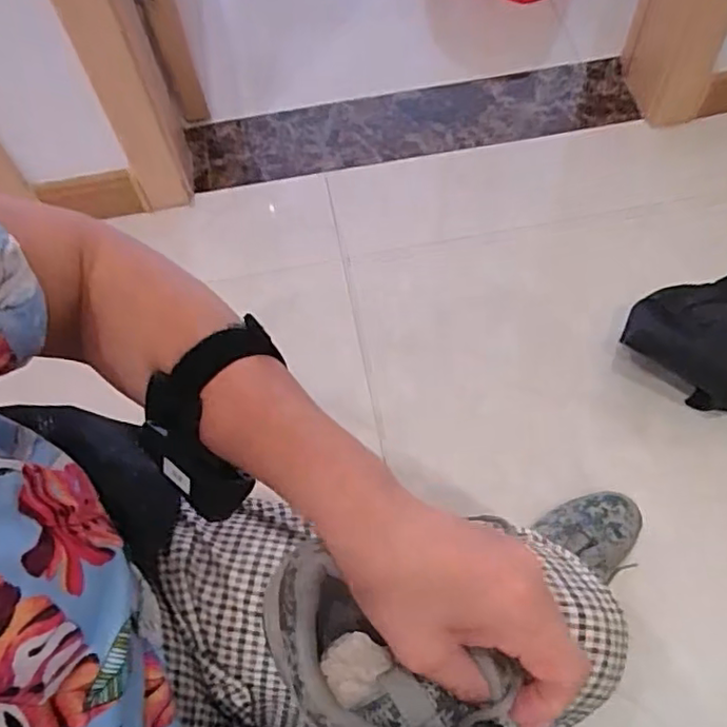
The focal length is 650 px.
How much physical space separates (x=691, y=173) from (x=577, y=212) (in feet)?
0.644

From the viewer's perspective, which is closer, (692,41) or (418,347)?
(418,347)

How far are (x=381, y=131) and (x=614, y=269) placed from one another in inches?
18.83

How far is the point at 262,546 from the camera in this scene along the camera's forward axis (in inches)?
16.89

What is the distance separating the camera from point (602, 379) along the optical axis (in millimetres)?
928

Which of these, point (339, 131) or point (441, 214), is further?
point (339, 131)

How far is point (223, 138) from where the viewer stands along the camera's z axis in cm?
122.3

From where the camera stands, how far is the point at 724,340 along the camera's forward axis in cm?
77.5

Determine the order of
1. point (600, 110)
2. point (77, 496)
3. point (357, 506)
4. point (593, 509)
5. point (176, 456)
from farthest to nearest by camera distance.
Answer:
point (600, 110) → point (593, 509) → point (176, 456) → point (77, 496) → point (357, 506)

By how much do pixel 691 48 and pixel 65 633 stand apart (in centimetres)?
126.8

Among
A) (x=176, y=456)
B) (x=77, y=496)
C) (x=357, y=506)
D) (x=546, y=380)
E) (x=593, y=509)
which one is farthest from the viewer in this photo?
(x=546, y=380)

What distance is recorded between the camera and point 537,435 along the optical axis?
90.5 cm

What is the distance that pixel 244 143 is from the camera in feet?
3.981

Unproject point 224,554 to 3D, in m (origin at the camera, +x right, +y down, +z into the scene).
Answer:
(-0.092, 0.131, 0.426)

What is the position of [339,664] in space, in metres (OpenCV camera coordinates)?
(-0.012, 0.157, 0.316)

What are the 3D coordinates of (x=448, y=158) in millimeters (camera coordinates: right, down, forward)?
(149, -336, 1159)

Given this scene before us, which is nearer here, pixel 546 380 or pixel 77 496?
pixel 77 496

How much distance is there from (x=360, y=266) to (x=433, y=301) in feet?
0.430

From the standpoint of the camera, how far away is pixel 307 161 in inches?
46.63

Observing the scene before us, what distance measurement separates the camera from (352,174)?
1152 millimetres

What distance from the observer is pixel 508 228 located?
1.083m

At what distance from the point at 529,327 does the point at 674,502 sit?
1.069ft

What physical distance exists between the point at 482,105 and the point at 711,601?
901mm
